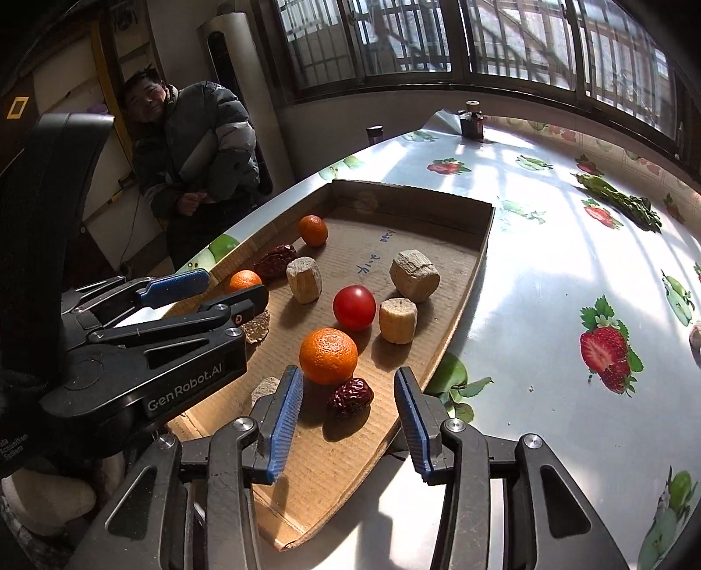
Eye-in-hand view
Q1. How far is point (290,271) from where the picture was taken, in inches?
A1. 8.1 inches

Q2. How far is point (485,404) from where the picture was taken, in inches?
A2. 5.5 inches

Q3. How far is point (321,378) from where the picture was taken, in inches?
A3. 5.9 inches

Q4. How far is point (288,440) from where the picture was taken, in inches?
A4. 3.4 inches

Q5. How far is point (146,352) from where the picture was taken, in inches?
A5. 2.9 inches

